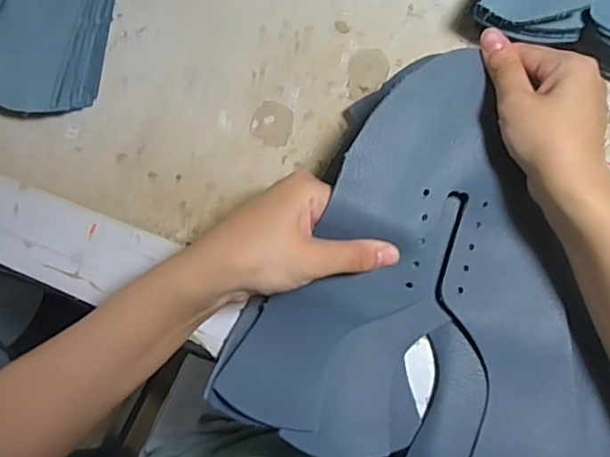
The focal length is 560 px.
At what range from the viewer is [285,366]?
34.7 cm

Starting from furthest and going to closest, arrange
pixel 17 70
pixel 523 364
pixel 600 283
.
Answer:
pixel 17 70
pixel 523 364
pixel 600 283

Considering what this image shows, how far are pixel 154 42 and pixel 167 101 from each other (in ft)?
0.17

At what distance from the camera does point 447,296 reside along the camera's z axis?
34.2 centimetres

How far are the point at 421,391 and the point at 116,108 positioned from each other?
289mm

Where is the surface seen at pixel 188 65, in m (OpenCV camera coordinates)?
(-0.086, -0.122, 0.412)

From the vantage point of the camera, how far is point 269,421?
34.5 cm

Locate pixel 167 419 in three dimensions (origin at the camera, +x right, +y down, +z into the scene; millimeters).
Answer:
(-131, 182, 561)

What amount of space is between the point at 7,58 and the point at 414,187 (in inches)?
11.92

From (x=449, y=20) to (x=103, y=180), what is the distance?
27.7 centimetres

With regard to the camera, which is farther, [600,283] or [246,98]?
[246,98]

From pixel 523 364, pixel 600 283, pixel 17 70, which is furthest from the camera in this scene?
pixel 17 70

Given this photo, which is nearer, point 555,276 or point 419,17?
point 555,276

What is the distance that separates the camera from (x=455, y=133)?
33.2 centimetres

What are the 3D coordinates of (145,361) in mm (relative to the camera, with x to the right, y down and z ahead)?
(-89, 74, 327)

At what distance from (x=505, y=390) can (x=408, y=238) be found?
4.27 inches

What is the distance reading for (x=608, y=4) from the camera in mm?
330

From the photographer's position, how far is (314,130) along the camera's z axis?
0.39m

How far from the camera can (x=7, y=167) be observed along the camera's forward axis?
1.337 ft

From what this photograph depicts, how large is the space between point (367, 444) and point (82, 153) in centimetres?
27.6

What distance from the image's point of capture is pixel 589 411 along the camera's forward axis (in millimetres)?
335

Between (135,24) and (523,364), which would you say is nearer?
(523,364)

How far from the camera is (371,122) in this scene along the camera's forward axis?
32.1 centimetres
